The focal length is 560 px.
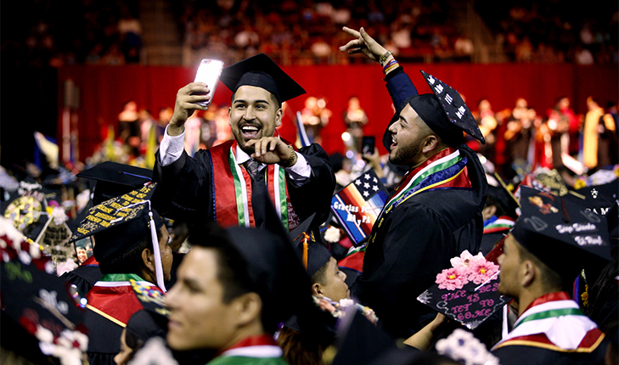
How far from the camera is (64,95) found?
1442 centimetres

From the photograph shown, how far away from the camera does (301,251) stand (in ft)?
7.79

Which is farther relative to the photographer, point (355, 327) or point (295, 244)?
point (295, 244)

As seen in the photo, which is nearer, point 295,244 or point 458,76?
point 295,244

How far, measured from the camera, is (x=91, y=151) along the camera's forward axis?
51.2 ft

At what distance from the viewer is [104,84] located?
15.5 metres

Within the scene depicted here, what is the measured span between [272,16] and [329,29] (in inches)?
70.6

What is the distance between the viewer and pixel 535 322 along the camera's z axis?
5.64 feet

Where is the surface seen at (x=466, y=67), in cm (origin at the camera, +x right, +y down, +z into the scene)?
(433, -317, 1543)

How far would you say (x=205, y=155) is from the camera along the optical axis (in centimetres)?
279

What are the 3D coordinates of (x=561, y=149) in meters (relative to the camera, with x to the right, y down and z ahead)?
(6.35, -0.82, 14.09)

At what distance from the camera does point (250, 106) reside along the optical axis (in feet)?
8.91

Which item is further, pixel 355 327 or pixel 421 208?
pixel 421 208

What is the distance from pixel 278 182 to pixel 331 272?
0.57m

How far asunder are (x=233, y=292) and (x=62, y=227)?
2915 mm

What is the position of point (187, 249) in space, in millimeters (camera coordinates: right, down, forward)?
(-791, 437, 3621)

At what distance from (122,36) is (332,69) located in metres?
6.25

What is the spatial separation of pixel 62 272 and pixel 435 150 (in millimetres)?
2289

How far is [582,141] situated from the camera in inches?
534

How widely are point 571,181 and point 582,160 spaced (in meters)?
5.09

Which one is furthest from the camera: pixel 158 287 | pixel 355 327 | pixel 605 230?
pixel 158 287

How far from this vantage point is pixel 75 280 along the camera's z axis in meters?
2.75

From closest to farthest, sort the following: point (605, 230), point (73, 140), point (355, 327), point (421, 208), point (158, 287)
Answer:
1. point (355, 327)
2. point (605, 230)
3. point (158, 287)
4. point (421, 208)
5. point (73, 140)
